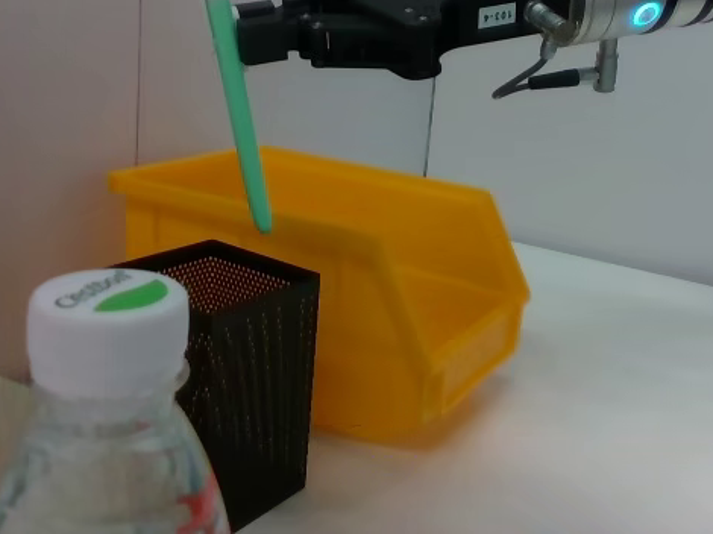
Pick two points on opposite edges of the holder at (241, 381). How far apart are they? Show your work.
Physical size ≈ 12.1 cm
Edge pixels: (205, 242), (306, 469)
Size in pixels = √((306 - 205)² + (469 - 242)²) = 248 px
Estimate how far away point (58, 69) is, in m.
0.52
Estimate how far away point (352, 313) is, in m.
0.48
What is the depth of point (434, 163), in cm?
95.0
